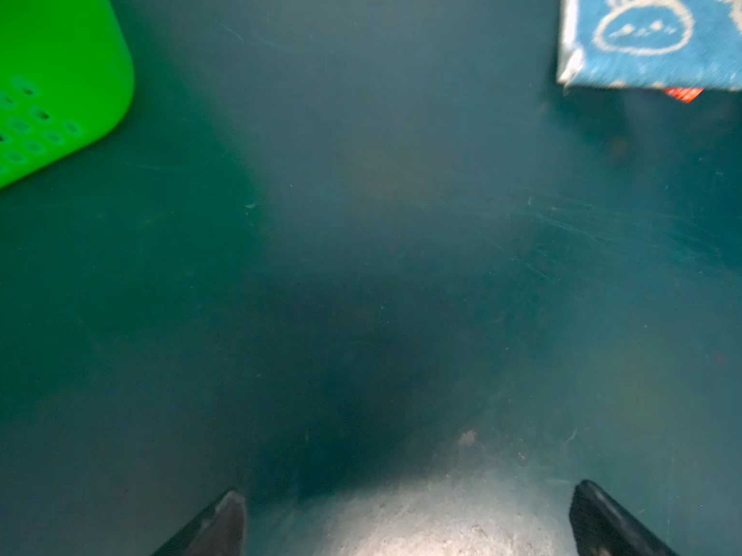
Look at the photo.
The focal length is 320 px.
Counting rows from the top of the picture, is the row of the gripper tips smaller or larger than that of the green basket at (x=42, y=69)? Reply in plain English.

The row number is larger for the gripper tips.

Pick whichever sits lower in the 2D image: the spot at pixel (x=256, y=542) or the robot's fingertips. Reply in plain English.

In the 2D image, the spot at pixel (x=256, y=542) appears lower than the robot's fingertips.

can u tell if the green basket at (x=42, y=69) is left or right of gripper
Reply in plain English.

In this image, the green basket at (x=42, y=69) sits on the gripper's left.

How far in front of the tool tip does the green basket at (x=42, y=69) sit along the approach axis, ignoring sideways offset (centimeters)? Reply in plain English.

In the pointing direction, the distance still to close between the jaws and the green basket at (x=42, y=69) is 6.7 cm.

